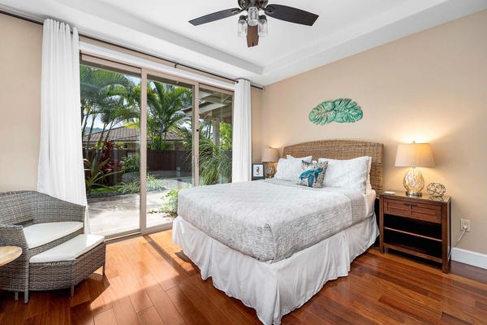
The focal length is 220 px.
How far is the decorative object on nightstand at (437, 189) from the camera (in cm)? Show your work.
Edge pixels: (426, 190), (446, 190)
Real span ~ 21.7 cm
Span in pixels = 446 - 426 = 20 px
Distance = focal length * real span / span in pixels = 220 * 21.7 / 20 = 238.7 cm
